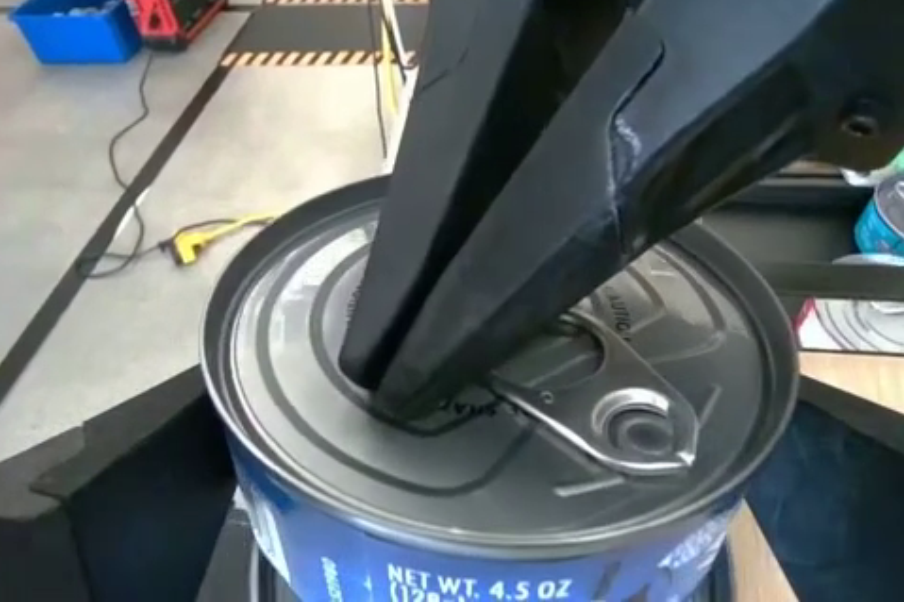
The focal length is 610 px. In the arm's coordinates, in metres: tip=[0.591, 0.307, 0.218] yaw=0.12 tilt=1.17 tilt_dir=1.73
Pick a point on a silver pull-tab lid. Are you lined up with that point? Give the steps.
Silver pull-tab lid: at (502, 433)
Spot straight below the gripper: (486, 375)
Error right in the picture ≈ 0.001 m
Error up in the picture ≈ -0.024 m
Picture right, in the arm's axes = (cos(yaw), sin(yaw)) = (cos(0.12), sin(0.12)) = (0.993, 0.120)
Picture up, in the arm's axes = (-sin(yaw), cos(yaw)) = (-0.120, 0.993)
Move = error right × picture right + error up × picture up = 0.001 × (0.993, 0.120) + (-0.024) × (-0.120, 0.993) = (0.004, -0.024) m
Target = tip + move = (0.591, 0.307) + (0.004, -0.024) = (0.595, 0.283) m
Distance to move = √(0.004² + (-0.024)²) = 0.024 m
Lined up (within 0.02 m)? 0.024 ≥ 0.02, so no
